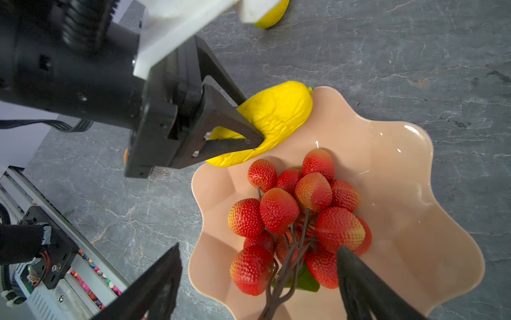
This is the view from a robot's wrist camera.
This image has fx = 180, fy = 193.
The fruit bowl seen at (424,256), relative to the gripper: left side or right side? Right.
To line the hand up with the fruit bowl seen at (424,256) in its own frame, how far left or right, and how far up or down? 5.5 inches to the right; 2.0 inches down.
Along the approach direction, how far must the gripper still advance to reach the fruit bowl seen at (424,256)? ~1.3 inches.
